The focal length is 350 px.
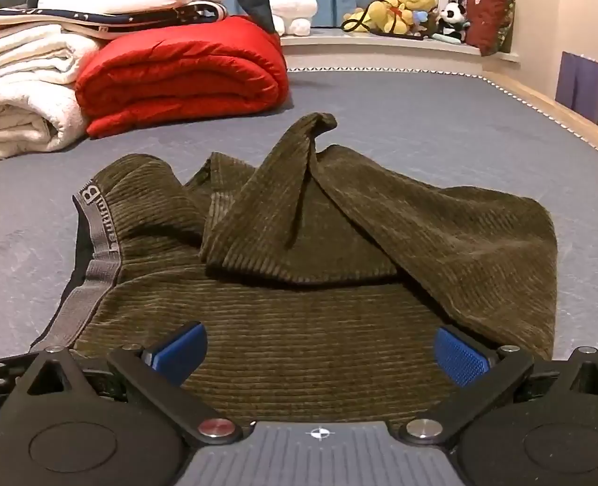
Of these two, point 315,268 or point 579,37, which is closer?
point 315,268

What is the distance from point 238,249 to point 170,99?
0.696 meters

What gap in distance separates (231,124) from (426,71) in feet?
3.104

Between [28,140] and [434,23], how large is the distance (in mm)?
1698

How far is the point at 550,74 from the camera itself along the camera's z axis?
3.912 ft

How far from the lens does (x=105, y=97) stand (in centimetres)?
82.8

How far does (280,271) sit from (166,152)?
0.525 meters

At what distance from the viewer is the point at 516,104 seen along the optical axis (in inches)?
38.40

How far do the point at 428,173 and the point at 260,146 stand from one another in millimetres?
342

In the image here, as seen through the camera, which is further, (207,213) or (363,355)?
(207,213)

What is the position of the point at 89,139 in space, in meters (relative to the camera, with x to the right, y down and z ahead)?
(-0.641, -0.314, 0.905)

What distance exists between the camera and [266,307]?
343 mm

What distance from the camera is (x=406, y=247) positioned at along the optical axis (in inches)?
13.73

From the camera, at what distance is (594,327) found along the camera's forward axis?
10.95 inches

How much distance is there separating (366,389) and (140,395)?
9.03 inches

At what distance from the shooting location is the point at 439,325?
0.306 metres

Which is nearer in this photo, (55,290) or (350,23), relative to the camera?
(55,290)

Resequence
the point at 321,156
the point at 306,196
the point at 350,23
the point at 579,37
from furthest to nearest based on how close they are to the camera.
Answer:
1. the point at 350,23
2. the point at 579,37
3. the point at 321,156
4. the point at 306,196

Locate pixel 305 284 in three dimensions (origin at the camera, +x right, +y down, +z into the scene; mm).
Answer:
(6, 41, 351)

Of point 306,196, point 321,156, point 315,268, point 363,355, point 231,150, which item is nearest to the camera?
point 363,355

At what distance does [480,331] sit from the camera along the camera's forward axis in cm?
27.1

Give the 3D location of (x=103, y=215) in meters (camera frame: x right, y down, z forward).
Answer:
(-0.267, -0.037, 0.428)

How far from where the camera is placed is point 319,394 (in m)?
0.264
